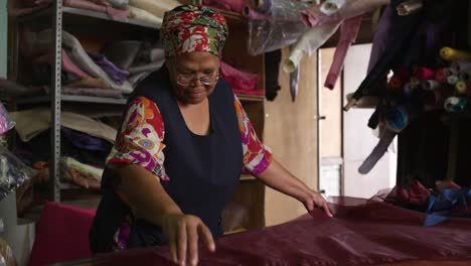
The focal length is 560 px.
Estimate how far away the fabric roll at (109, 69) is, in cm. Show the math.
Edges: (87, 52), (126, 79)
Real size ~ 20.1 cm
Size in the image = sqrt((126 - 87)**2 + (79 - 52)**2) = 47 px
Distance from the camera = focal length * real size / size in the image = 560 * 20.1 / 47 = 239.5 cm
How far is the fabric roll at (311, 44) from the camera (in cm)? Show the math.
Edges: (283, 70), (337, 21)
Real size ~ 33.7 cm
Size in the image = sqrt((337 - 283)**2 + (70 - 21)**2) = 73 px
Distance from the camera = focal length * real size / size in the image = 560 * 33.7 / 73 = 258.5 cm
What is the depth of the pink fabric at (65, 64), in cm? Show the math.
Edges: (35, 57), (91, 77)
Real size ~ 23.2 cm
Size in the image = sqrt((91 - 35)**2 + (77 - 57)**2) = 59 px
Distance from the camera = focal length * real size / size in the image = 560 * 23.2 / 59 = 220.2 cm
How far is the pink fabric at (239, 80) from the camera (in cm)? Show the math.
Edges: (221, 74), (262, 90)
Real size ~ 22.3 cm
Size in the image = sqrt((262 - 221)**2 + (90 - 74)**2) = 44 px
Distance from the camera = focal length * real size / size in the image = 560 * 22.3 / 44 = 283.8 cm
